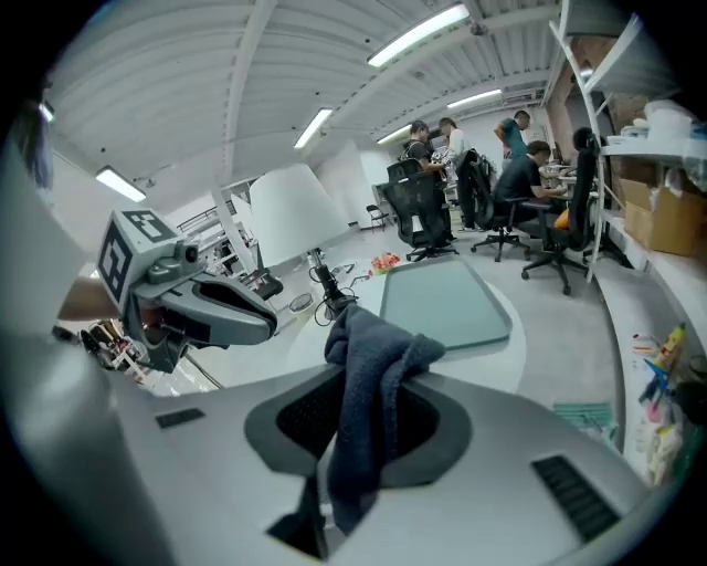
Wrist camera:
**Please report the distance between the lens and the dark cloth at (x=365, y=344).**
9.4 cm

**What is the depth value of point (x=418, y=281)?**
44.3 cm

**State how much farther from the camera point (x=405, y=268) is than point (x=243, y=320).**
40.9 cm

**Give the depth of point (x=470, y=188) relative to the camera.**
139.3 cm

